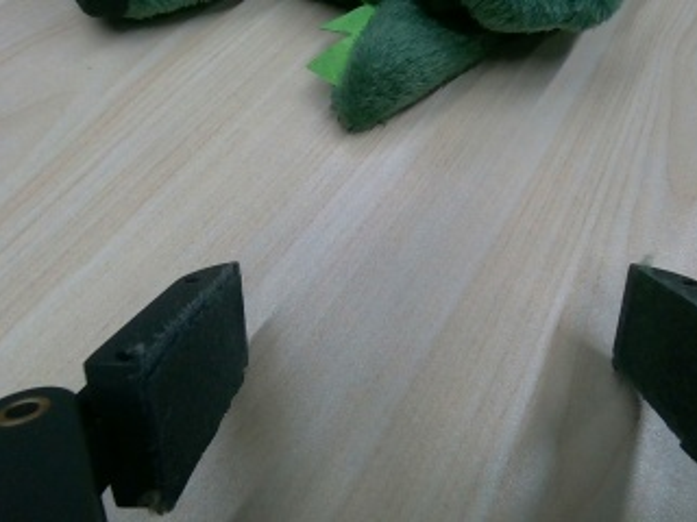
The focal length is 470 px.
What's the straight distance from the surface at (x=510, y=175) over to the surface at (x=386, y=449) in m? I'd say 0.077 meters.
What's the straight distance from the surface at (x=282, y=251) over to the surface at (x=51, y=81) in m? I'd say 0.097 meters.
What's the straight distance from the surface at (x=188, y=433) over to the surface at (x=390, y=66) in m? I'd say 0.101 meters.
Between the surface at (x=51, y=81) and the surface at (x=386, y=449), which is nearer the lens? Closer: the surface at (x=386, y=449)
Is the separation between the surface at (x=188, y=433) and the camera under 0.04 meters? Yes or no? No
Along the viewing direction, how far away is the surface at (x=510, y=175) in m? Estimated at 0.124 meters.
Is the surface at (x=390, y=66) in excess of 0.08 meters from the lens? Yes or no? Yes
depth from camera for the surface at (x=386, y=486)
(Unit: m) About 0.091 meters.
